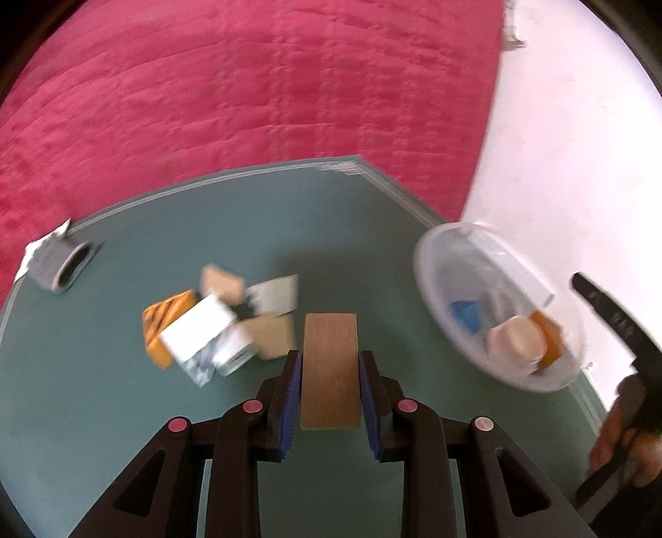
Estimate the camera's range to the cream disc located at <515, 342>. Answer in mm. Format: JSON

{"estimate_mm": 177}

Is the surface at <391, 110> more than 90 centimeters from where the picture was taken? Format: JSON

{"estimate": false}

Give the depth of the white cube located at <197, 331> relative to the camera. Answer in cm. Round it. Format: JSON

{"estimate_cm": 14}

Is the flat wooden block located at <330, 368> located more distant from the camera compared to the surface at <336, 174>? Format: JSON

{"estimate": false}

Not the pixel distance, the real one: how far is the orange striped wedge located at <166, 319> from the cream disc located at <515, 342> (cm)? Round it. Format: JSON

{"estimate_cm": 28}

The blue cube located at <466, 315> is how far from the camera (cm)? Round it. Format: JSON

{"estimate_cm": 20}

